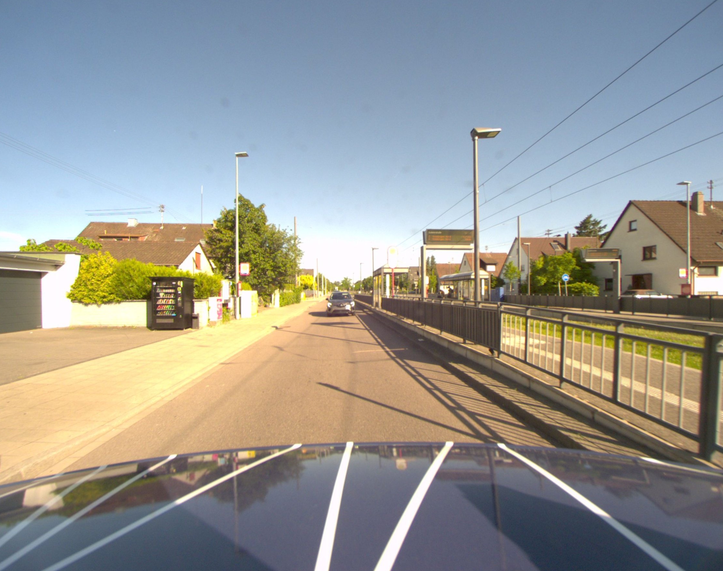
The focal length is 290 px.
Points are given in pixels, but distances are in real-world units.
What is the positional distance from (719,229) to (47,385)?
1732 inches

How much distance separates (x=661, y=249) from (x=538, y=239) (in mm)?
20708

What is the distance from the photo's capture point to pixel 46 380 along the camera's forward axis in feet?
16.8

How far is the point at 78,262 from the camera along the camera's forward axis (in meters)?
11.1

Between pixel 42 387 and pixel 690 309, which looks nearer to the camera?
pixel 42 387

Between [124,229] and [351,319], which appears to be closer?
[351,319]

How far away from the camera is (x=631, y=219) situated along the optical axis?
29876mm

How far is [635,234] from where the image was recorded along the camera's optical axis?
29478 millimetres

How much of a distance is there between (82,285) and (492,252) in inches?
2700

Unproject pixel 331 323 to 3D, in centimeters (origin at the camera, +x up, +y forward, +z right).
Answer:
(-205, 1539, -165)

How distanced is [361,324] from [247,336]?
5.84 metres

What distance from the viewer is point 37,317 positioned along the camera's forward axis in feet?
33.6

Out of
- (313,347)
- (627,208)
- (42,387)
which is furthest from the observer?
(627,208)

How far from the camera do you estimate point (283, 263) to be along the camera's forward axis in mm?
23551

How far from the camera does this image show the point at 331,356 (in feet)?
25.4

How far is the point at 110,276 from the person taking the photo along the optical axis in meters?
11.4

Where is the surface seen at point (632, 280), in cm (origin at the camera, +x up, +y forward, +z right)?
(40, 2966, 2611)

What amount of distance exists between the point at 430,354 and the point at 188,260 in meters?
19.6

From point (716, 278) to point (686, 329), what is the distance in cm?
2389

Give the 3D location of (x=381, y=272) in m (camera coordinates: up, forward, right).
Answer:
(0.79, 18.45, 1.19)

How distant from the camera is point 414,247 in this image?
37.6 metres

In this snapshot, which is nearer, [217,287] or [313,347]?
[313,347]

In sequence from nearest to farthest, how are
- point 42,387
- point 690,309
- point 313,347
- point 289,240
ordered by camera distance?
1. point 42,387
2. point 313,347
3. point 690,309
4. point 289,240
